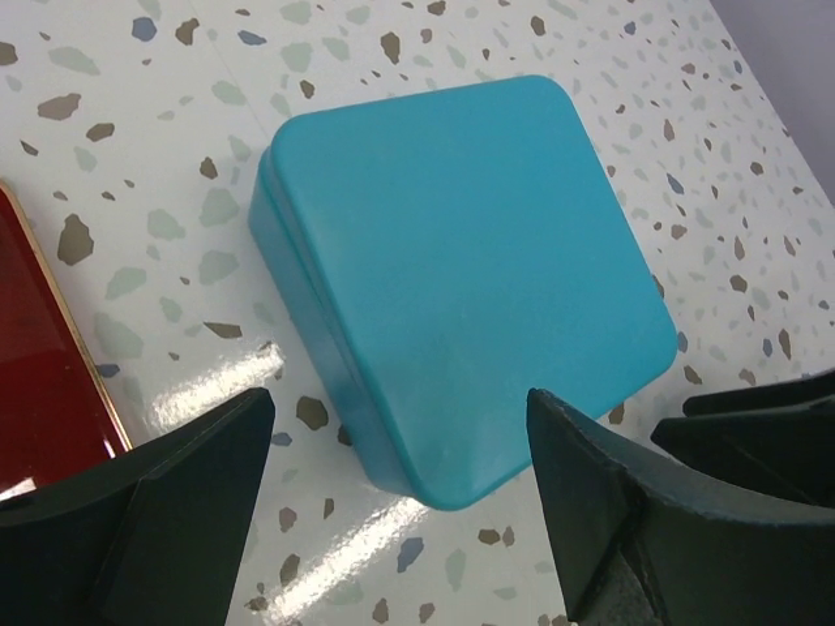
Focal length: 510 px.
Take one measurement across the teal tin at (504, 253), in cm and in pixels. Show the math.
Actual size ~ 18.9 cm
Endpoints: (306, 346), (616, 201)
Apparent size = sqrt((616 - 306)**2 + (346 - 201)**2) = 342 px
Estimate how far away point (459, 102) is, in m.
0.255
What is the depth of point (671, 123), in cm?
44.5
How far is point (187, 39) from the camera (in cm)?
28.4
